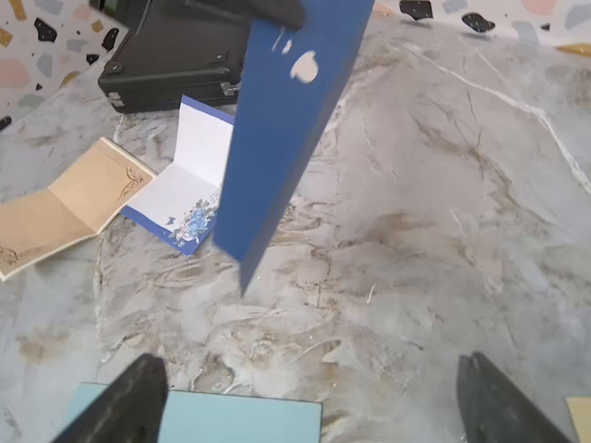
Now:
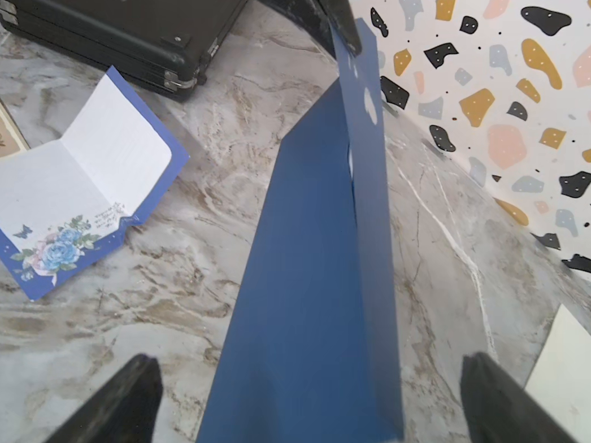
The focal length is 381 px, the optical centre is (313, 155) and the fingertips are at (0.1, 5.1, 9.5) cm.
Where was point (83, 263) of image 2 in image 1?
[211, 225]
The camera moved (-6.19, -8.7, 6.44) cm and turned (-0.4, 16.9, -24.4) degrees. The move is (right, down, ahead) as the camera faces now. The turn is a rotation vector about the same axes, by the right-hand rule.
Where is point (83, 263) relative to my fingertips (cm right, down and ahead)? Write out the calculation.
In image 1: (211, 225)
Lens distortion: small
Corrected for the turn = (211, 225) rotated by (0.4, -16.9, 24.4) degrees = (56, 151)
Parallax in y = 151 - 263 = -112 px
Pixels from centre = 151 - 155 = -4 px
Depth = (focal length * move down - pixels from centre * move ahead) / parallax = (381 * (-8.7) - (-4) * 6.44) / (-112) = (-3314.7 - (-25.76)) / (-112) = -3288.94 / (-112) = 29.4 cm
Right of the camera ≈ -17.8 cm
Down from the camera ≈ 7.7 cm
Offset = (right, down, depth) - fingertips = (-17.8, 7.7, 29.4) - (0.1, 5.1, 9.5) = (-17.9, 2.6, 19.9) cm
Is that point where the fingertips would close? no
